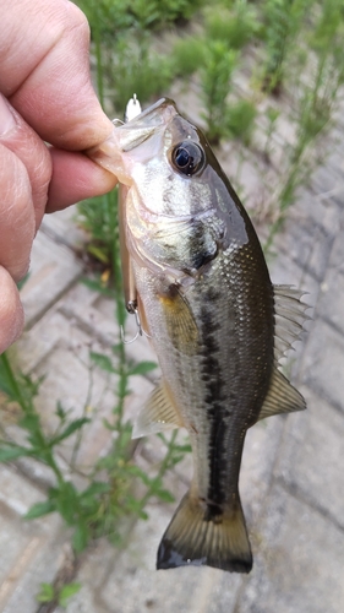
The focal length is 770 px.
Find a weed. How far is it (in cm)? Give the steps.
Position in the image: (217, 86)
Edges: (212, 142), (219, 41)
Span in the image = sqrt((219 - 212)^2 + (142 - 41)^2) = 101 px
Real span: about 19.0 cm
Depth = focal length * real span / span in the image = 770 * 19.0 / 101 = 144.9 cm
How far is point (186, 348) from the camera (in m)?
0.714
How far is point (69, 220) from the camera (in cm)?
124.0
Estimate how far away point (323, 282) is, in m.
1.460
